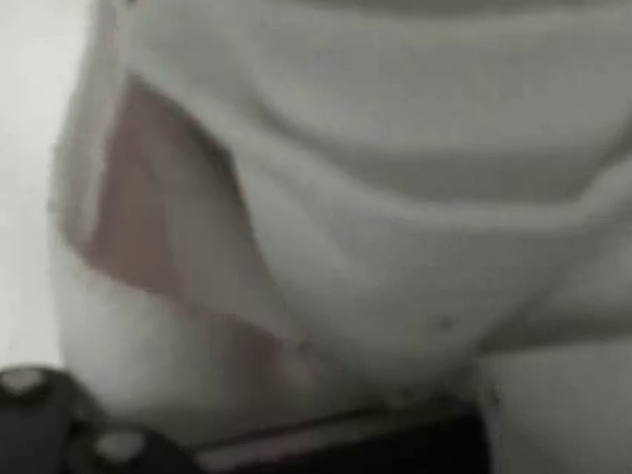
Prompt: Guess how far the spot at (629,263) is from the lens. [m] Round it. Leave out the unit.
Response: 0.12

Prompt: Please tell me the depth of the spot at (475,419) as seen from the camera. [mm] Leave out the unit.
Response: 131

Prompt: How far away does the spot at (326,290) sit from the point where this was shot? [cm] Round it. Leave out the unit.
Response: 13

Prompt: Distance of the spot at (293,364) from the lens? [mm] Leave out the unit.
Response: 144

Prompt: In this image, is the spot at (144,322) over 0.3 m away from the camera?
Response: no

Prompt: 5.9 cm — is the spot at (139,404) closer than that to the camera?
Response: no

